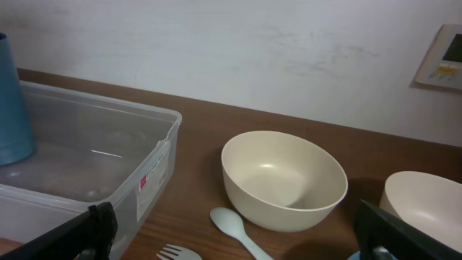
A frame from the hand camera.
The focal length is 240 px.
Work out how much the end effector should move sideways and vertically to point at the spoon.
=> Left: 0.3 centimeters, then down: 15.4 centimeters.
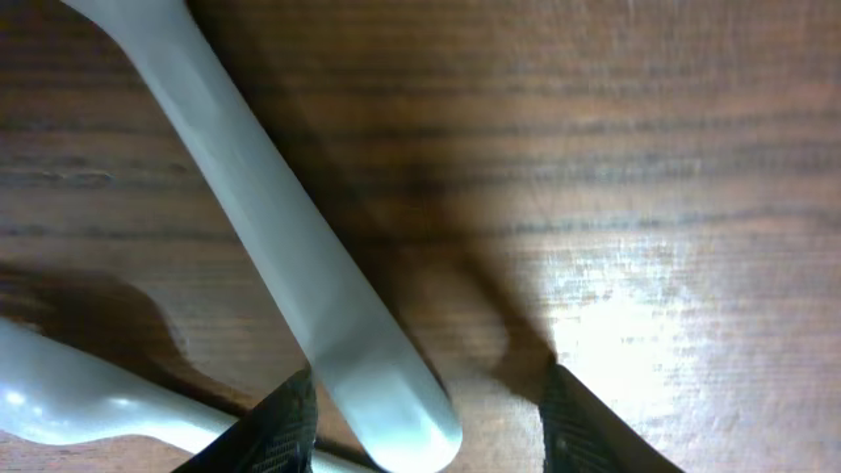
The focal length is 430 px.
Work out how much the end effector should move sideways and vertically to point at the white utensil near (372, 372).
=> Left: 0.9 centimeters, then up: 1.0 centimeters.
